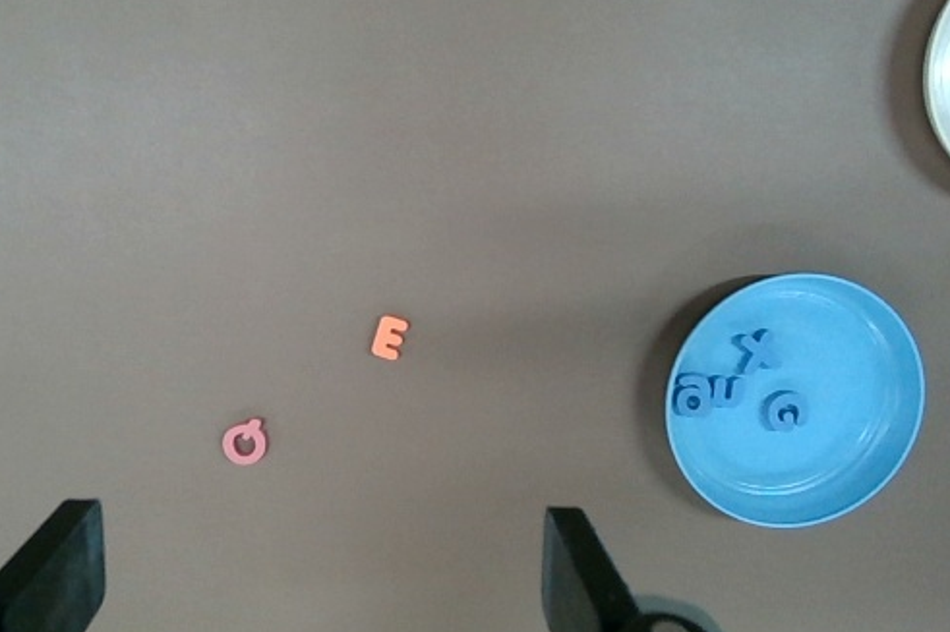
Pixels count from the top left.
* **viewer distance to the orange letter at pixel [389, 337] (cm):** 57
* **the orange letter at pixel [389, 337] lateral position vs fingertips (cm; use signs: + is left):** -2
